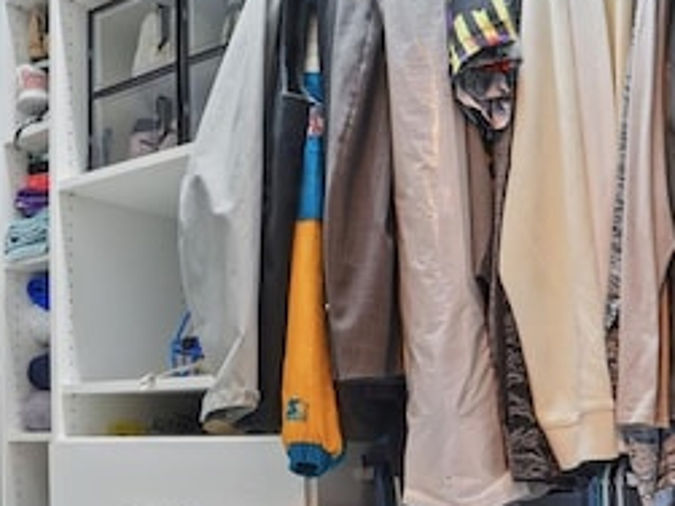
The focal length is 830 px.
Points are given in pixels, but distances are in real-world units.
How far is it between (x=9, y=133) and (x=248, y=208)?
1007mm

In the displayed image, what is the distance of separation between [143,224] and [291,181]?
0.82m

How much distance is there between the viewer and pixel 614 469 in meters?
0.95

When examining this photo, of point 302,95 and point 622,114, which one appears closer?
point 622,114

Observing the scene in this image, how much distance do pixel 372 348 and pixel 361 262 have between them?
0.10 meters

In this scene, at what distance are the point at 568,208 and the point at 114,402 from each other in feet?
3.51

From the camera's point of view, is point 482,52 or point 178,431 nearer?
point 482,52

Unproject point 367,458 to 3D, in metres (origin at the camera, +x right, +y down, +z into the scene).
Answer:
(0.04, 0.31, 1.23)

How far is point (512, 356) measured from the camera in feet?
2.96

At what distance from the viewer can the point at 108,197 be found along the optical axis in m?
1.66

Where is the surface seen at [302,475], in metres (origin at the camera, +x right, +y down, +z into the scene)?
(-0.04, 0.28, 1.04)

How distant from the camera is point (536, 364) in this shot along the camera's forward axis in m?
0.87

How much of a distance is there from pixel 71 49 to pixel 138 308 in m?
0.53

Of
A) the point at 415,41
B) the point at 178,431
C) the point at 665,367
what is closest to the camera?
the point at 665,367

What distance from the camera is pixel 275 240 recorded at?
40.4 inches

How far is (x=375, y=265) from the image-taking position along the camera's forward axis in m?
0.95

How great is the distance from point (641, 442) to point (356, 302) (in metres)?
0.34

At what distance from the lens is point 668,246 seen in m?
0.83

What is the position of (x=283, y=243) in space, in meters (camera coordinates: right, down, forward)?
(-0.07, -0.01, 1.03)

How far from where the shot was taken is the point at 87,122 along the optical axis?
1666 mm

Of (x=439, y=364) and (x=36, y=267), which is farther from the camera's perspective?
(x=36, y=267)

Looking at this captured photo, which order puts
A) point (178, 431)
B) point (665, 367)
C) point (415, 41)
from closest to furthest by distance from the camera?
point (665, 367) → point (415, 41) → point (178, 431)

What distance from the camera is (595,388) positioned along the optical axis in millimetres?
838
